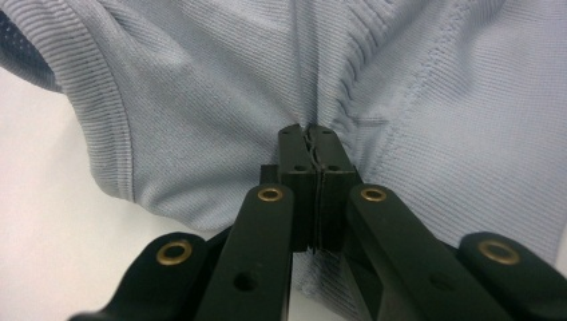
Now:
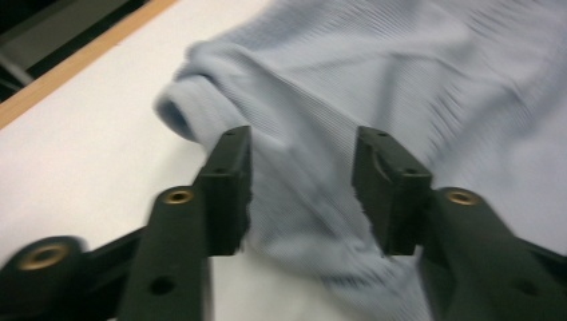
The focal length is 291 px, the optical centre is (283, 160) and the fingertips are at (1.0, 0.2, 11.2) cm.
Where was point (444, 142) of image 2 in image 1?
[373, 38]
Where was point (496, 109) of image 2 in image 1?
out of view
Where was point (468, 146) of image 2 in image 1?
[411, 38]
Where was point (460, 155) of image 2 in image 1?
[400, 52]
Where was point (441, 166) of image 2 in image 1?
[375, 66]
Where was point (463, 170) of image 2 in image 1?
[405, 74]
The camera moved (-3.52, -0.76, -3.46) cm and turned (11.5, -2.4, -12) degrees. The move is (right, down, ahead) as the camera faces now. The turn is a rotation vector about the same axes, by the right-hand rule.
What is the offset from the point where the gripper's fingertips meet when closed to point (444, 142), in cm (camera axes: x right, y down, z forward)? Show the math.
In image 1: (373, 38)
Lens distortion: small
With the camera's turn undone = (373, 38) rotated by (-11.5, 2.4, 12) degrees = (398, 122)
Shift in x = 398 - 444 = -46 px
Pixels from centre = 398 - 283 = 115 px
Depth = (focal length * move right - pixels from centre * move ahead) / shift = (291 * (-3.52) - 115 * (-3.46)) / (-46) = (-1024.32 - (-397.9)) / (-46) = -626.42 / (-46) = 13.6 cm
Right of the camera = (x - centre x) * depth / focal length = (444 - 283) * 13.6 / 291 = 7.5 cm
Down from the camera = (y - centre y) * depth / focal length = (142 - 160) * 13.6 / 291 = -0.8 cm
Offset = (right, down, depth) - fingertips = (7.5, -0.8, 13.6) - (1.0, 0.2, 11.2) = (6.5, -1.0, 2.4) cm
Is that point where the fingertips would close? no
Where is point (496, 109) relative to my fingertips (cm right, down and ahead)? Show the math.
In image 1: out of view, so can't triangulate
Depth: about 15.4 cm
Right of the camera: about 11.4 cm
Down from the camera: about -2.8 cm
Offset = (right, down, depth) - fingertips = (11.4, -2.8, 15.4) - (1.0, 0.2, 11.2) = (10.4, -3.0, 4.2) cm
Is that point where the fingertips would close? no
